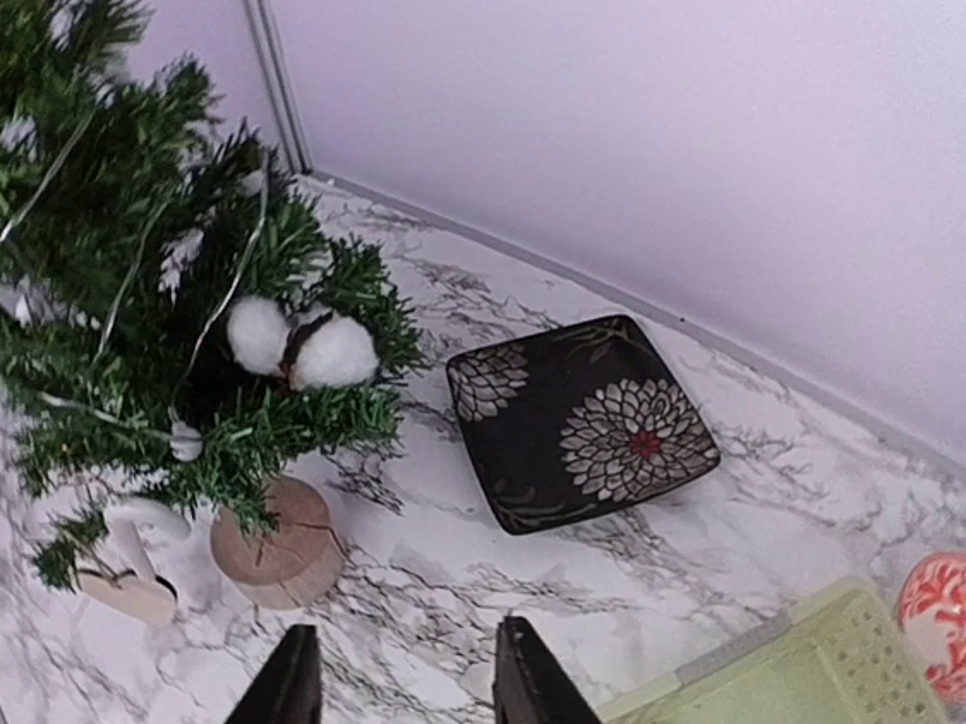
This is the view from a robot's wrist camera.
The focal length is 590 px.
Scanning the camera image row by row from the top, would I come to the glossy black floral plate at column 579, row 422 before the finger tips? Yes.
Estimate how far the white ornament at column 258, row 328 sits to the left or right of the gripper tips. Left by 0.07 metres.
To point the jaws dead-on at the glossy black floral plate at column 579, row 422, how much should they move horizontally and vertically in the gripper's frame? Right by 0.15 metres; down by 0.18 metres.
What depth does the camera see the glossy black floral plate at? 0.49 metres.
